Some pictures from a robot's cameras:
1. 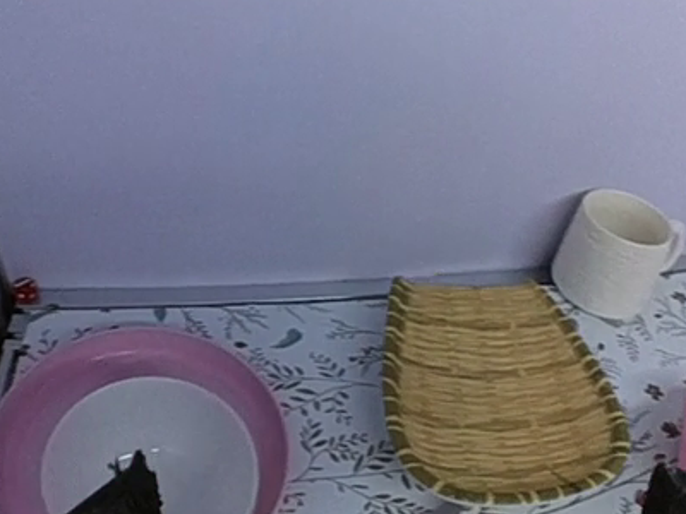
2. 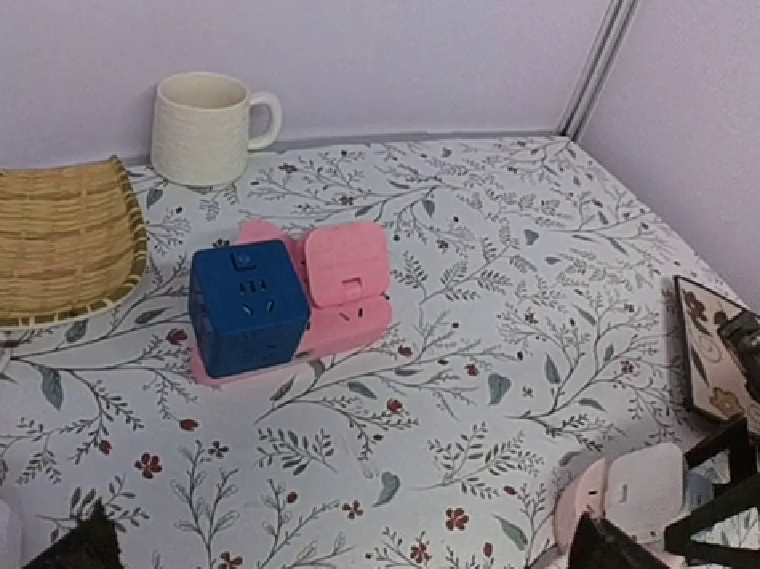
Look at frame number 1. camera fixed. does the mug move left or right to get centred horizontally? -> Left.
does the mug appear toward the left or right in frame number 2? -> Left.
